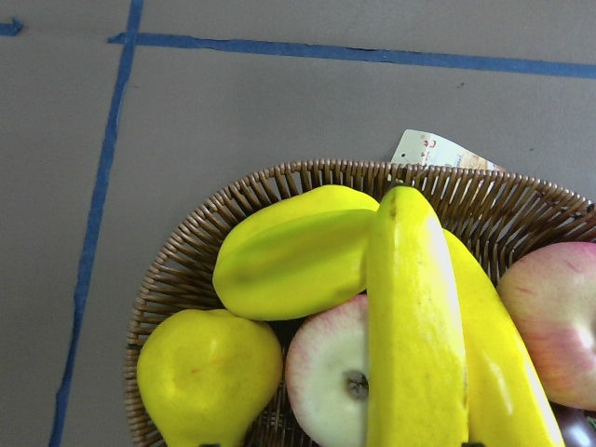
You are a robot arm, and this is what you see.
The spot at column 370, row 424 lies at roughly 0.180 metres from the camera.
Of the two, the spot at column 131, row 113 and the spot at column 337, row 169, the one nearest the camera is the spot at column 337, row 169.
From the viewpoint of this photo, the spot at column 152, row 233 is 0.298 metres away.
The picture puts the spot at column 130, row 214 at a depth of 0.301 metres.
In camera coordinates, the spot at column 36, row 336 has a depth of 0.293 metres.
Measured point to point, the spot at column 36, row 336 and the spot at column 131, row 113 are 0.168 metres apart.
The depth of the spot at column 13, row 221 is 0.305 metres.
